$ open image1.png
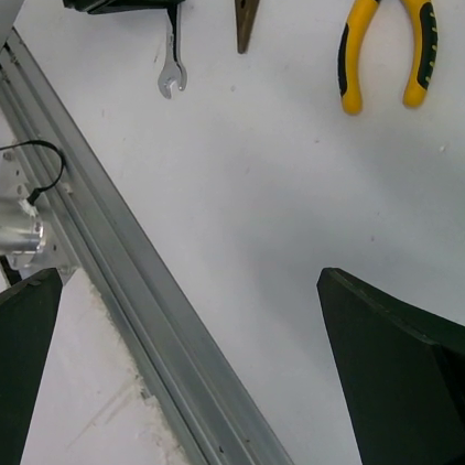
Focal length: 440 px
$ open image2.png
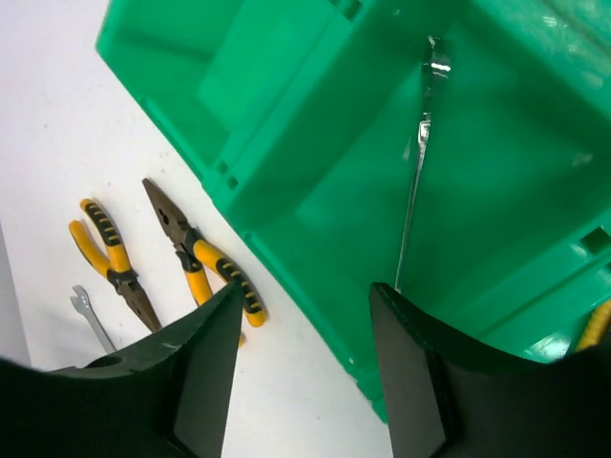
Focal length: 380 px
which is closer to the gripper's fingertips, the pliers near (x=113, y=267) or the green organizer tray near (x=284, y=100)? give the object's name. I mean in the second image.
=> green organizer tray
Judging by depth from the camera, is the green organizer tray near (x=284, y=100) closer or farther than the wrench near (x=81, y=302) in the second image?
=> closer
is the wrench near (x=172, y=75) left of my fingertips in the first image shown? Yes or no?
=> yes
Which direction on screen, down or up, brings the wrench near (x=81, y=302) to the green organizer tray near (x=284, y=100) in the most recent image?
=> up
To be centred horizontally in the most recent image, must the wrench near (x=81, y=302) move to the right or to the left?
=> right
